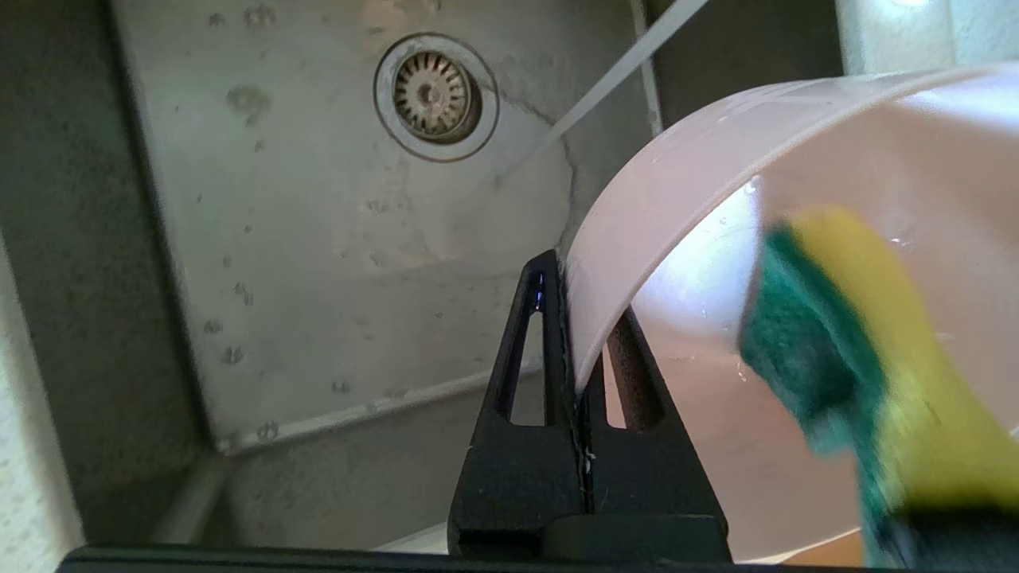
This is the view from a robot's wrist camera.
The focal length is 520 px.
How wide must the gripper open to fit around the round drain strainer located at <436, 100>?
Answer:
0.12 meters
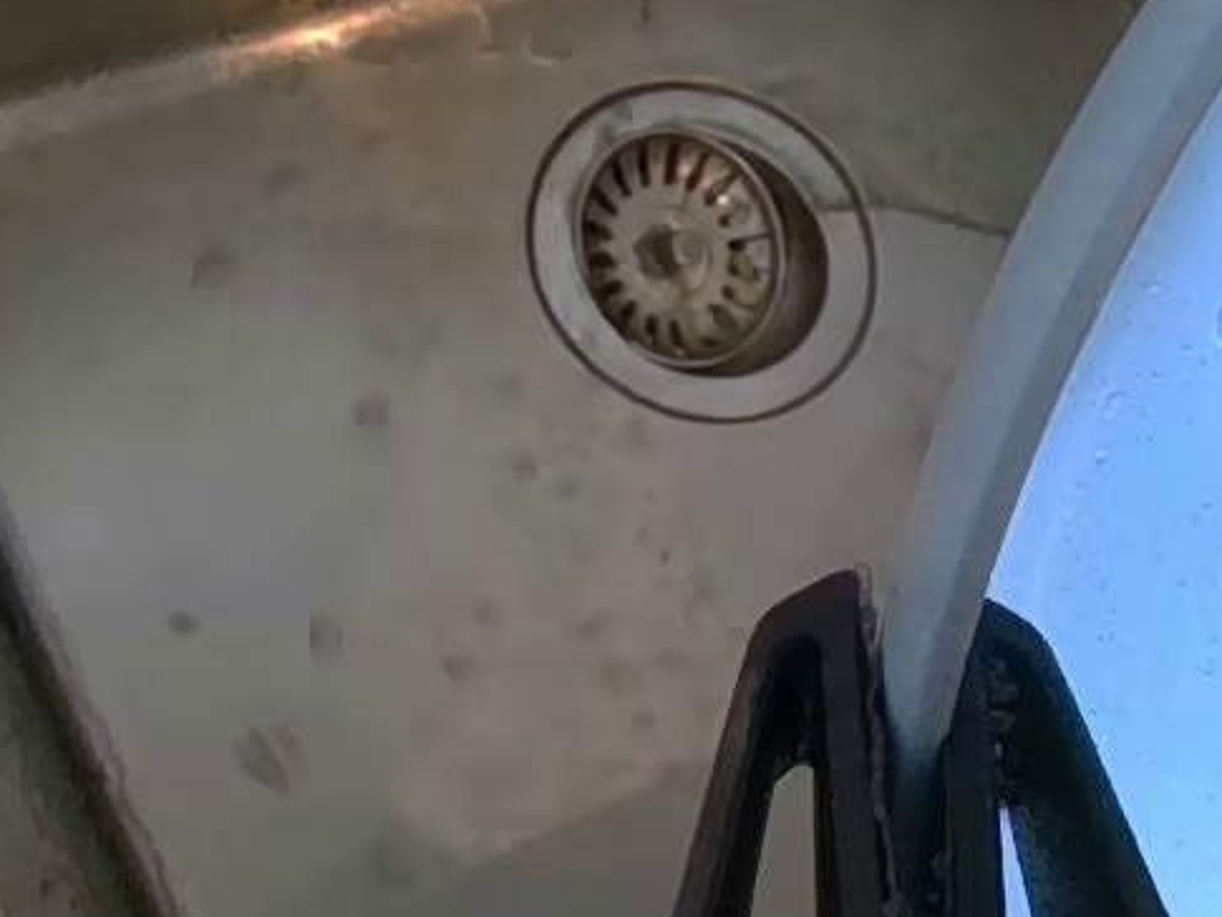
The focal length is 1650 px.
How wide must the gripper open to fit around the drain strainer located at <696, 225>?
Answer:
0.12 meters
